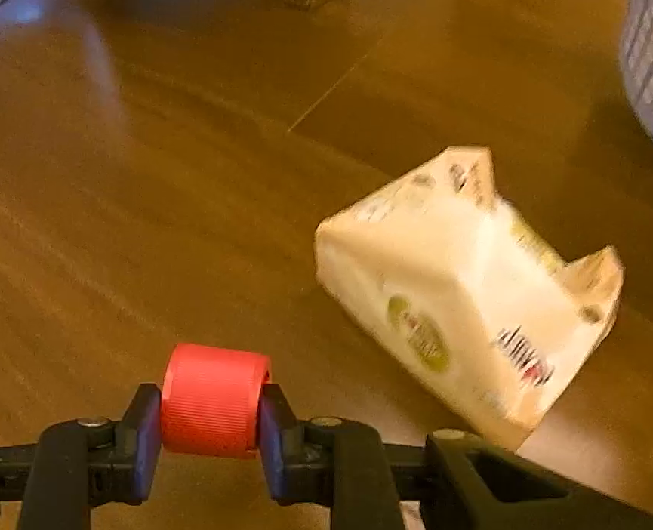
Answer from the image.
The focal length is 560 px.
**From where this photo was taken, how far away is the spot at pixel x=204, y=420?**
~14.3 cm

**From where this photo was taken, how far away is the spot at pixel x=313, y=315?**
~26.3 cm

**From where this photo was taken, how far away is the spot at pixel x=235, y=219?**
~29.3 cm

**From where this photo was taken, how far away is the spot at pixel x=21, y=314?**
~26.1 cm

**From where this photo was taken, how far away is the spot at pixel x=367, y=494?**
~8.0 cm

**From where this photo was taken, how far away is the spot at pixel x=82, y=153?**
~32.4 cm

